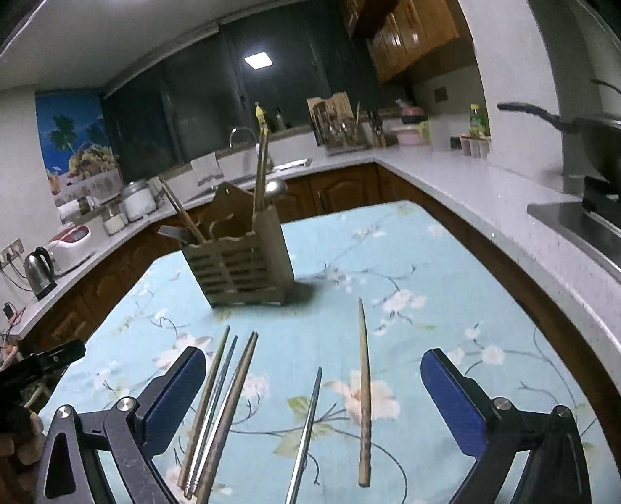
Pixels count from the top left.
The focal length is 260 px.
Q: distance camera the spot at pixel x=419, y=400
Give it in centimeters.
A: 18.5cm from the camera.
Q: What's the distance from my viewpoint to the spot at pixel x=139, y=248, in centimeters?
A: The depth is 134.1cm.
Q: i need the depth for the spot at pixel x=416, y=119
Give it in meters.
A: The camera is 1.404m from the spot at pixel x=416, y=119.
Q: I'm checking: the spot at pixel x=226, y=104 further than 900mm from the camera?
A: yes
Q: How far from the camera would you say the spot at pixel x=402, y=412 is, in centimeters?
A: 18.1cm from the camera.
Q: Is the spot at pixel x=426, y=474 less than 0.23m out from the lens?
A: yes
